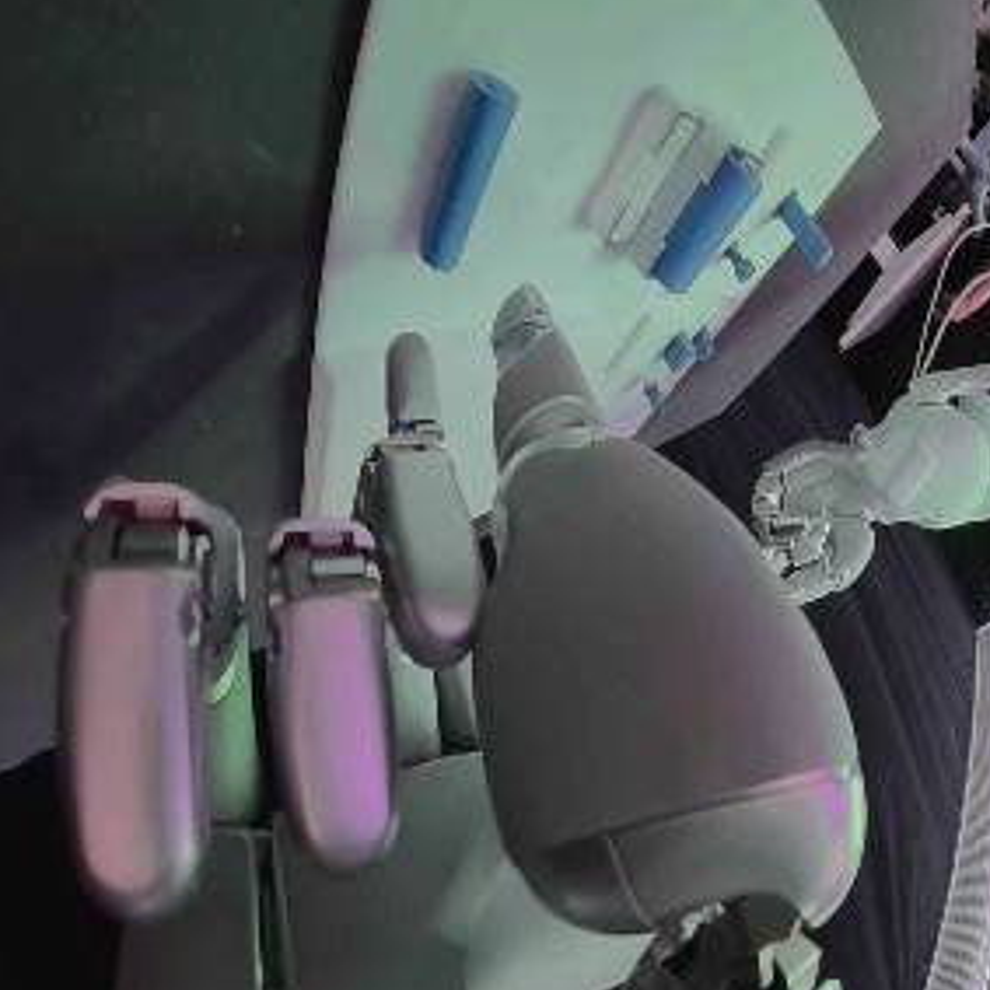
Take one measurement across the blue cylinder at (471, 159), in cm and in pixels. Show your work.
Real size ≈ 4.9 cm
Endpoints: (440, 266), (496, 79)
Size in the image = √((496 - 440)² + (266 - 79)²) = 195 px
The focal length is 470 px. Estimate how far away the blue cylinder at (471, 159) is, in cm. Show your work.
Distance from the camera = focal length · real size / size in the image = 470 · 4.9 / 195 = 11.8 cm
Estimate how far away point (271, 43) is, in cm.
8.1
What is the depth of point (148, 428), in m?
0.14
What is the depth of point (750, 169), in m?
0.18
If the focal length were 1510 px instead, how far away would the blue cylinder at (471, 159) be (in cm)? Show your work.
Distance from the camera = focal length · real size / size in the image = 1510 · 4.9 / 195 = 37.9 cm
